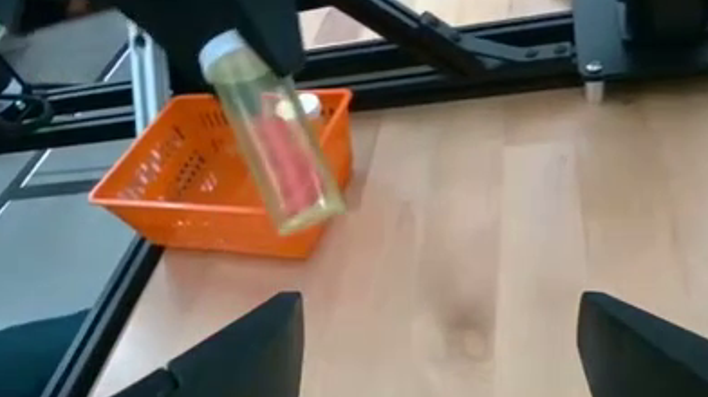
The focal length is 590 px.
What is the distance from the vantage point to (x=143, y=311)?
37.8 centimetres

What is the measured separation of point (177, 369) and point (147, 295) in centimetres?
33.6

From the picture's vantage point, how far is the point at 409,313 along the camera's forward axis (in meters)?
0.32

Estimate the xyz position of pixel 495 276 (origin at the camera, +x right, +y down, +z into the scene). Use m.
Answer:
(0.078, 0.043, 0.315)

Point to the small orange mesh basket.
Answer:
(206,193)

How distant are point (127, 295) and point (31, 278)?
163.9cm

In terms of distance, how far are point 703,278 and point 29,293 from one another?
1.87 m

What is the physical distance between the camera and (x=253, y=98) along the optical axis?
170 millimetres

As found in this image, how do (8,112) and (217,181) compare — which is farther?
(8,112)

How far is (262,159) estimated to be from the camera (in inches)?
6.73

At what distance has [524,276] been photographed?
309 mm

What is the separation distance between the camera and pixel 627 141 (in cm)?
35.8

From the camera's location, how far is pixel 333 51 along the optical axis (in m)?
0.49

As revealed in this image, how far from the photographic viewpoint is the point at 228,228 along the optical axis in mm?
353

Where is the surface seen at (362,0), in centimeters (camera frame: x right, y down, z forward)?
(0.6, -13.3, 39.9)

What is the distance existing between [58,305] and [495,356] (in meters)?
1.67

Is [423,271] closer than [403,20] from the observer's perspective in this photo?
Yes

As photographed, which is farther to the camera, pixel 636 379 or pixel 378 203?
pixel 378 203
